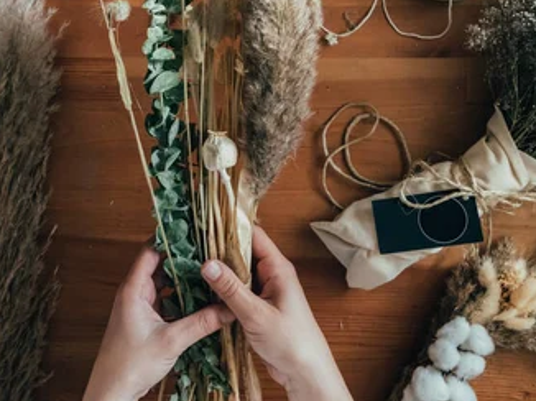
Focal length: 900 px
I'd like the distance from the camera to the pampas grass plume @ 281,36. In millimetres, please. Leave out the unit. 614
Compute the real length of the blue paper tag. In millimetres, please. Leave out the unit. 85
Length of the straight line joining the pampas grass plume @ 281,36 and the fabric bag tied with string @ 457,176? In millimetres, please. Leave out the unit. 217
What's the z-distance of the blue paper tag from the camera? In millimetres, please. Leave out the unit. 745
